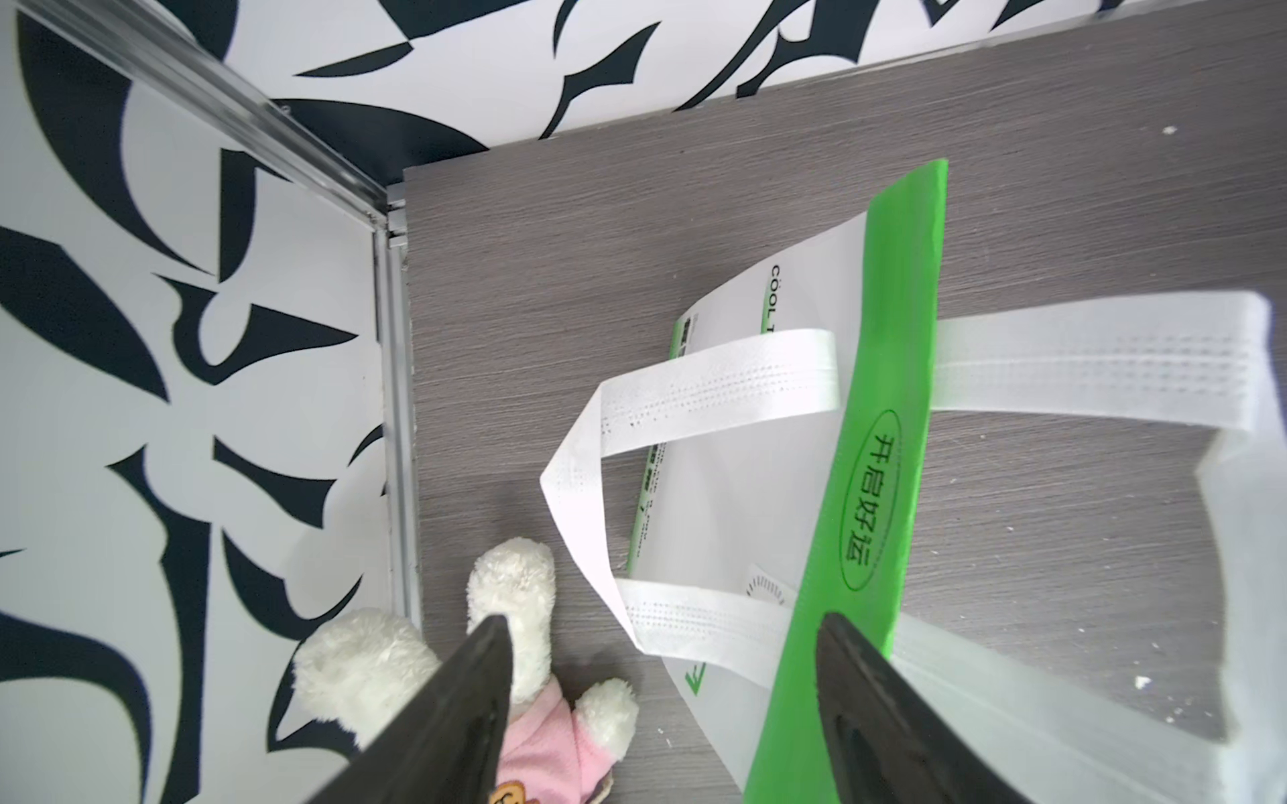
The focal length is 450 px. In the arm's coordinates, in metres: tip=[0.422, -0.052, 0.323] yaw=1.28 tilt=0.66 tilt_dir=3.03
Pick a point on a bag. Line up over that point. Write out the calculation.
Bag: pixel (899, 417)
Going straight down, the gripper lands at: (704, 513)
Error right in the picture ≈ 0.067 m
Error up in the picture ≈ 0.048 m
Picture right, in the arm's axes = (cos(yaw), sin(yaw)) = (cos(1.28), sin(1.28)) = (0.287, 0.958)
Picture up, in the arm's axes = (-sin(yaw), cos(yaw)) = (-0.958, 0.287)
Move = error right × picture right + error up × picture up = 0.067 × (0.287, 0.958) + 0.048 × (-0.958, 0.287) = (-0.027, 0.078) m
Target = tip + move = (0.422, -0.052) + (-0.027, 0.078) = (0.395, 0.026) m
Distance to move = √((-0.027)² + 0.078²) = 0.083 m
Lined up before the move (within 0.02 m)? 0.083 ≥ 0.02, so no
